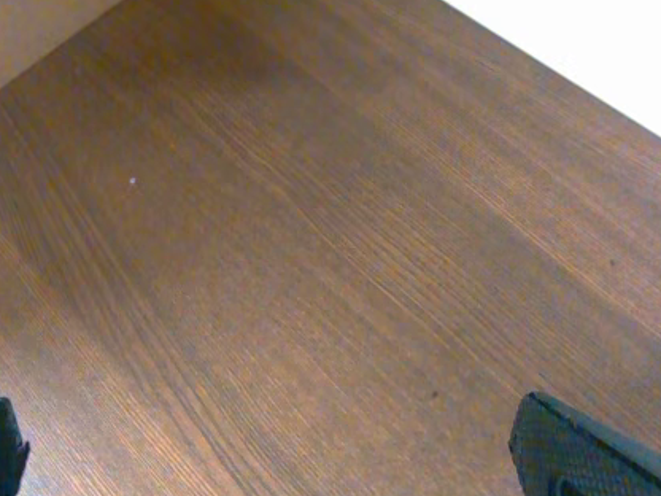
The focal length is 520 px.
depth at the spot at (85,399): 13.3in
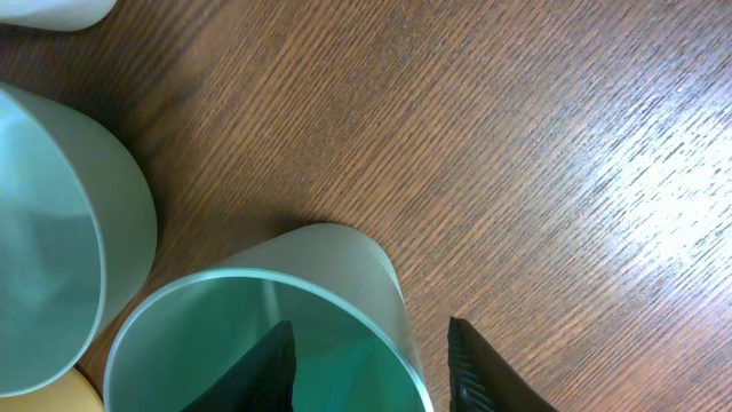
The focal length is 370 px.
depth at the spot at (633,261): 5.8in
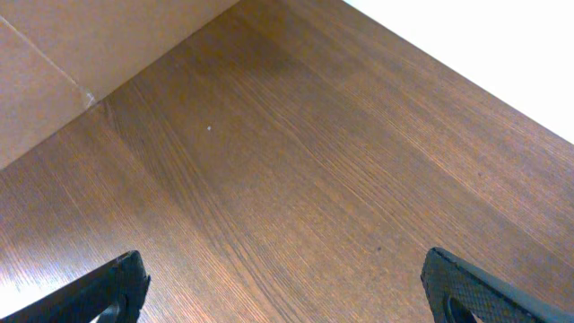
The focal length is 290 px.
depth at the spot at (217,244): 14.0in
